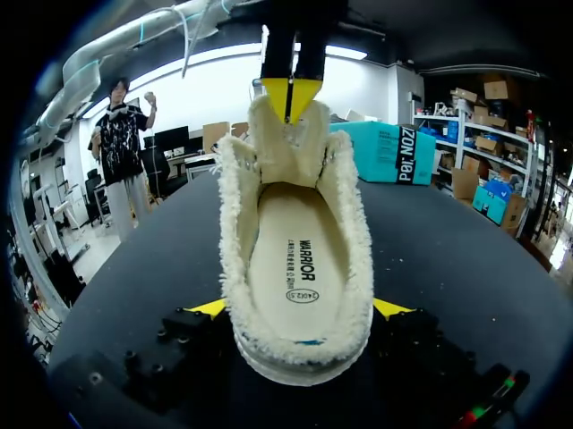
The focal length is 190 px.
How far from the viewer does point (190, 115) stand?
95.78 inches

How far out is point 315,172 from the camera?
159mm

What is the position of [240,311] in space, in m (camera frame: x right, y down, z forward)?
(-0.022, 0.032, 0.065)

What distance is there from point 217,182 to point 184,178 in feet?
7.066

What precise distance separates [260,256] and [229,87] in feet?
11.603

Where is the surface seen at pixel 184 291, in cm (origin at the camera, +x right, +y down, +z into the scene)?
(-9.1, 5.1, 12.5)

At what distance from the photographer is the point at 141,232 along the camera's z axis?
0.689ft

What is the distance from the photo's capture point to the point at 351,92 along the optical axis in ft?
9.460

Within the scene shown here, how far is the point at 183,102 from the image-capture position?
2.288 meters

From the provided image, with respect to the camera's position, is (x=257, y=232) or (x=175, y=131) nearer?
(x=257, y=232)

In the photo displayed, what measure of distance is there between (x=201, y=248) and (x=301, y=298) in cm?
13.7

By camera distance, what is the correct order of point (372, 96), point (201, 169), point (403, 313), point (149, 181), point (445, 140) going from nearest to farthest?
point (403, 313), point (201, 169), point (149, 181), point (445, 140), point (372, 96)

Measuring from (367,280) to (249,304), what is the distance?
0.167ft

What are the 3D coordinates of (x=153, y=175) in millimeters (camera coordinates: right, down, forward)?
(-1806, -662, 1762)

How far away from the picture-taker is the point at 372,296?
0.238 ft

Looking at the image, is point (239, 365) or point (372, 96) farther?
point (372, 96)

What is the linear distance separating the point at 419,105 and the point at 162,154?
5.021 metres

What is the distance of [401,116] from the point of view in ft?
10.130

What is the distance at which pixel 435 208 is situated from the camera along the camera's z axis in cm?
28.6

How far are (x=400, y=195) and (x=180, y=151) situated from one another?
3.244m

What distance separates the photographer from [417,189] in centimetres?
39.7

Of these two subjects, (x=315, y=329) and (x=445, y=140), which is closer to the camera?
(x=315, y=329)

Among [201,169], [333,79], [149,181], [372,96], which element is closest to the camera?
[201,169]
